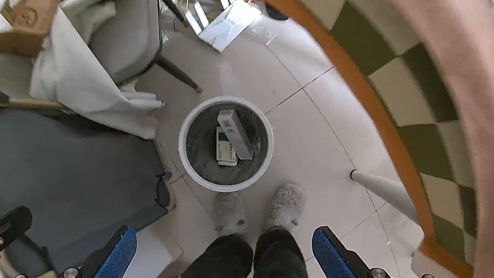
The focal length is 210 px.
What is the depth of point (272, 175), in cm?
78.5
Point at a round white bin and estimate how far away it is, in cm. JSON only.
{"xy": [197, 134], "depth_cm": 62.6}
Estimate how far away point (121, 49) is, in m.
0.398
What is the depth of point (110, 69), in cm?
40.8
